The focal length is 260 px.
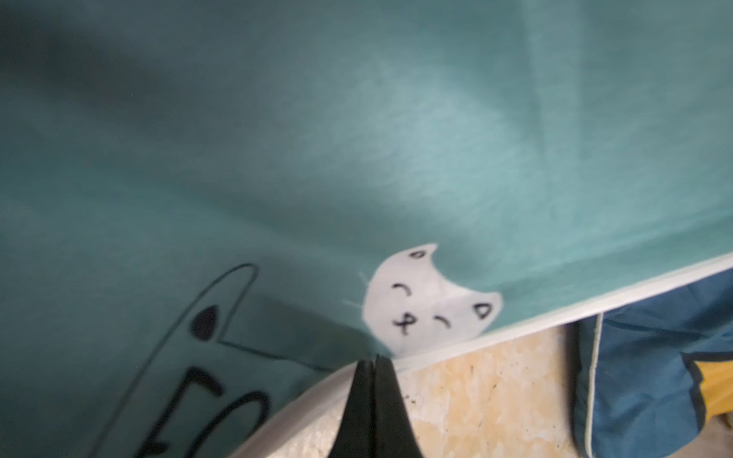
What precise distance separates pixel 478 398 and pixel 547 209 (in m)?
0.14

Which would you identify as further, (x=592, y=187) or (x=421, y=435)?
(x=421, y=435)

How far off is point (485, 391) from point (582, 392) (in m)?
0.09

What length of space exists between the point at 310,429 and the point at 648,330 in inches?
9.68

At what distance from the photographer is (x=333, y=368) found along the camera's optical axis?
4.15 inches

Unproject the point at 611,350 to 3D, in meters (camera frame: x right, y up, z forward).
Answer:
(0.185, -0.086, 0.195)

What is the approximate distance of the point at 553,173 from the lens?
2.91 inches

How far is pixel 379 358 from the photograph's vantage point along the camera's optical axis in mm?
87

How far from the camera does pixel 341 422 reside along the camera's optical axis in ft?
0.22

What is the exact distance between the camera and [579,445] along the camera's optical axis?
19.8 cm

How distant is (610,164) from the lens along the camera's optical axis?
7.3 centimetres

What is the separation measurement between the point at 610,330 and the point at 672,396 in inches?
2.21

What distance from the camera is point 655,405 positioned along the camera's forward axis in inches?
7.38

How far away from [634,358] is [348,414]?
0.24 metres

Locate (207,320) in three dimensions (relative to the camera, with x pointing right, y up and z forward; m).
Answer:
(-0.053, -0.028, 0.087)

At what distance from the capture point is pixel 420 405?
147mm

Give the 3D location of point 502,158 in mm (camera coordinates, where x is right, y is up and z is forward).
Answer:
(37, 18, 70)

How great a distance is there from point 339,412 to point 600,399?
0.681ft

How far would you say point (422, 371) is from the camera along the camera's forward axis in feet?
0.49
